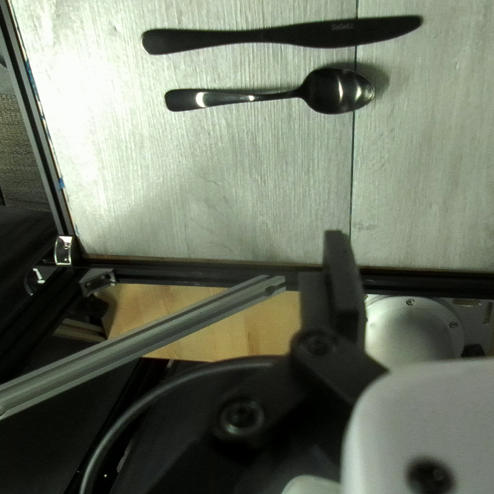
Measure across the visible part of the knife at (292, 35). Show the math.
True span ≈ 23.7 cm
Edges: (142, 43), (414, 29)
Span in the image = √((414 - 142)² + (43 - 29)²) = 272 px
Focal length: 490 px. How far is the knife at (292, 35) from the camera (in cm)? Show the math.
Depth = focal length · true span / span in the image = 490 · 23.7 / 272 = 42.7 cm
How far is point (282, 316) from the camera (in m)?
0.588
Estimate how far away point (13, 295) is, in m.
1.216
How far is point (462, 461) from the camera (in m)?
0.069
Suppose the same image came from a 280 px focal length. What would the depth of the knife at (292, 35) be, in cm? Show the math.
Depth = focal length · true span / span in the image = 280 · 23.7 / 272 = 24.4 cm
